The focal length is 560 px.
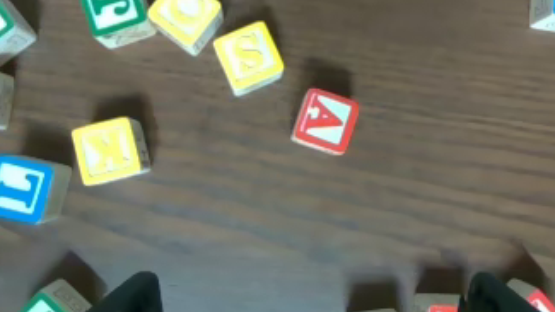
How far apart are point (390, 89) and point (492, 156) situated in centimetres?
7.4

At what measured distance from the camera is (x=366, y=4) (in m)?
0.33

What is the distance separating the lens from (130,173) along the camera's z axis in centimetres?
29.4

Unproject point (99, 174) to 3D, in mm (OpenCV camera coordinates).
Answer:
(-91, 9, 293)

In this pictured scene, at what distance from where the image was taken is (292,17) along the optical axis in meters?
0.33

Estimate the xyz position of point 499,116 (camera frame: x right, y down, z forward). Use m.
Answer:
(0.135, -0.024, 0.330)

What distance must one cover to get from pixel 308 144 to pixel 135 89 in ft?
0.35

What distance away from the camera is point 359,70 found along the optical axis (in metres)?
0.33

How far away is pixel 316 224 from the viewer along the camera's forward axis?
32.6 centimetres

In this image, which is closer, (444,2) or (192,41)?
(192,41)

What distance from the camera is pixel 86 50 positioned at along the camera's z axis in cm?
32.3

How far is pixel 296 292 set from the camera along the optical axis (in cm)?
32.6

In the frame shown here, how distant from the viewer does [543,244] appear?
1.084 feet

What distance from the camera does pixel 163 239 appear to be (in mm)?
324

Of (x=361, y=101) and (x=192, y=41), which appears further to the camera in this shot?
(x=361, y=101)

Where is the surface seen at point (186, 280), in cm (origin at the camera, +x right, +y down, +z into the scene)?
(-5.1, 7.0, 32.4)

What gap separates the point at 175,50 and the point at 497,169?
0.674 ft

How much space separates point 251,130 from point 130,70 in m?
0.08

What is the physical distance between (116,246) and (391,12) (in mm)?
211

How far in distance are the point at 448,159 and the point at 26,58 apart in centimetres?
25.3
